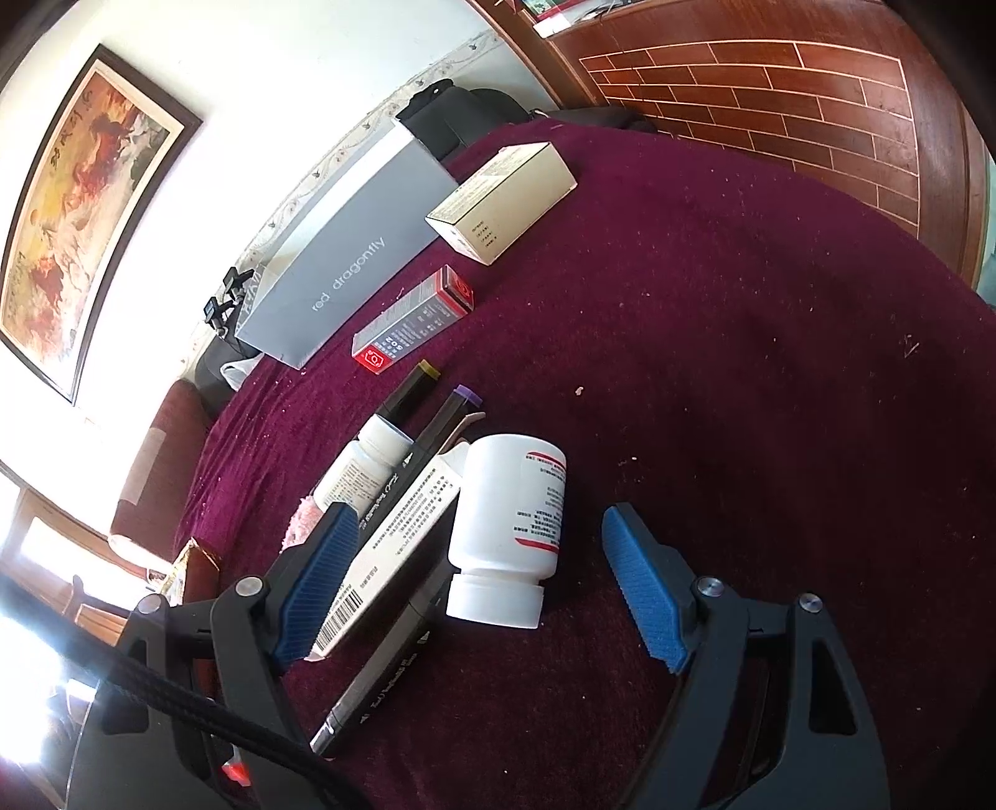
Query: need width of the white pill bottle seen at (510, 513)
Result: 3.5cm
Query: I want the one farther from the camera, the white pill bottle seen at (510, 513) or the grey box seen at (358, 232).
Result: the grey box
